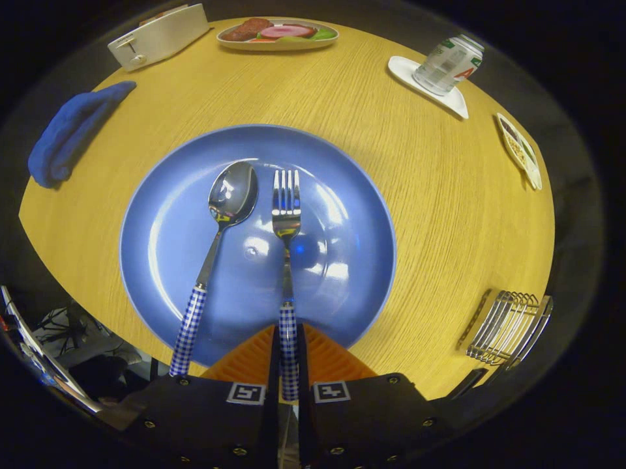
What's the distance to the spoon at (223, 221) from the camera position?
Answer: 141 mm
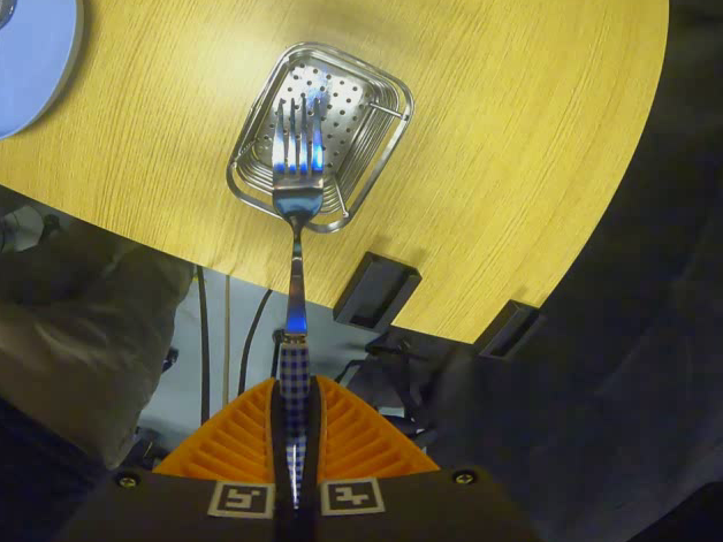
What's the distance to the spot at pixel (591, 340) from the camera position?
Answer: 661 mm
